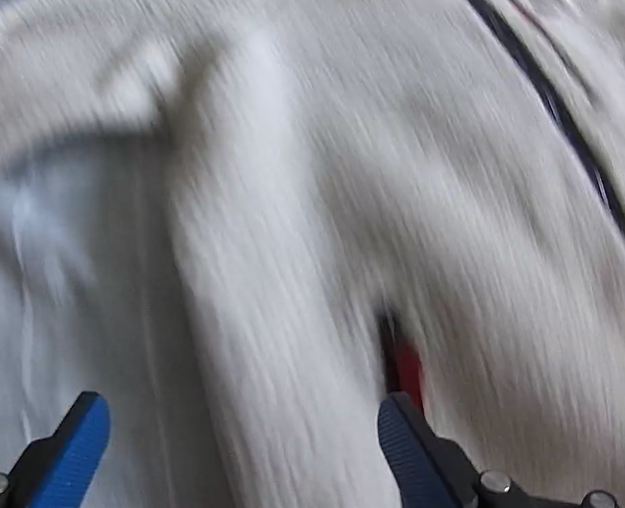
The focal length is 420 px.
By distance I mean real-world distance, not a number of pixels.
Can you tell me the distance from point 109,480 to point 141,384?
0.045m

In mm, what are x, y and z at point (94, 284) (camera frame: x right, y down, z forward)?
(-100, 13, 174)

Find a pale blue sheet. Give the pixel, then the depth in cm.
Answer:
(22, 337), 15.9 cm

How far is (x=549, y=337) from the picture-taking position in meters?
0.189

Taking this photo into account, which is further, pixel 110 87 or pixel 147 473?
pixel 110 87

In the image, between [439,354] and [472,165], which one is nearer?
[439,354]

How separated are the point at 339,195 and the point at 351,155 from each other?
27 millimetres

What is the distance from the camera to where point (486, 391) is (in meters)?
0.174

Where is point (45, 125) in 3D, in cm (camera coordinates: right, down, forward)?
(-15.3, -8.1, 20.4)

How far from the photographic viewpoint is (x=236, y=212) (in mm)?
190

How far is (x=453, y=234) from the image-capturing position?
204 mm

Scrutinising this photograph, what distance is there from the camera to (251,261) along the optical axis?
0.596ft

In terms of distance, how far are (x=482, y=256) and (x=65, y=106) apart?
249 millimetres

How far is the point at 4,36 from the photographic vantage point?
0.237 metres

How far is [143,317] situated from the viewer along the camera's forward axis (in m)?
0.172

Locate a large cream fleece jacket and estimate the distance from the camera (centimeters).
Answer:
(327, 167), 21.0 centimeters

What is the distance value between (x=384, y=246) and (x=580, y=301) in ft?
0.395

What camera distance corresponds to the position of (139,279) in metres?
0.179

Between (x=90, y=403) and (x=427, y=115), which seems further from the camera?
(x=427, y=115)
